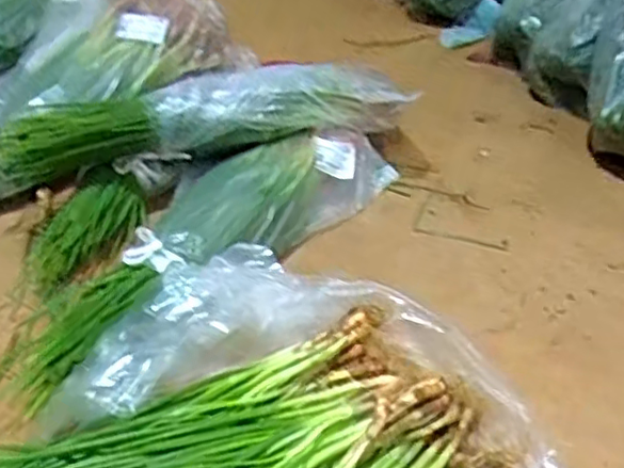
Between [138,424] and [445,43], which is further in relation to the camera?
[445,43]

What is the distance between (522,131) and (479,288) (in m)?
0.43

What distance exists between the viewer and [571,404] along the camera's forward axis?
71.8cm

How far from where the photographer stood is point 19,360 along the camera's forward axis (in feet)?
2.16

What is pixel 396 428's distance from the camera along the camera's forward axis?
1.983 feet

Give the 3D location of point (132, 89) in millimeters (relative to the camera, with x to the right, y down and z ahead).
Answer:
(-266, -215, 989)

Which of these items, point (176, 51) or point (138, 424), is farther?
point (176, 51)

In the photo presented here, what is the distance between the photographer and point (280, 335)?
0.71m

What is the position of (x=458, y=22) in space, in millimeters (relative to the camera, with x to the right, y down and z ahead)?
(314, -455, 1447)

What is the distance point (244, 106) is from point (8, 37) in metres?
0.43

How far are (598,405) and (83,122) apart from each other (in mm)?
682

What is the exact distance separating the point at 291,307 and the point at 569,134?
2.311 feet

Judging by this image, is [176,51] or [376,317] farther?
[176,51]

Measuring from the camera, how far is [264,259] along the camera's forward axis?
0.77 m

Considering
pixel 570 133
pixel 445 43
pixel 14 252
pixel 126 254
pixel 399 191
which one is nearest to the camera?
pixel 126 254

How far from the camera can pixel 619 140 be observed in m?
1.02

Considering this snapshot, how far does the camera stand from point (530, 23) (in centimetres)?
126.6

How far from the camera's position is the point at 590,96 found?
1.13 meters

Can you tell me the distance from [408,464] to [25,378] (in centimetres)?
37.5

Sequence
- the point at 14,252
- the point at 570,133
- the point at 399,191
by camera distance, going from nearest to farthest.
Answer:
the point at 14,252 < the point at 399,191 < the point at 570,133

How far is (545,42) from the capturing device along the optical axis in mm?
1249

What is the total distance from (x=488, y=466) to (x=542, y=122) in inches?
29.16

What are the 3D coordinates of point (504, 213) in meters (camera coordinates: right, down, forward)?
(0.279, -0.030, 0.980)
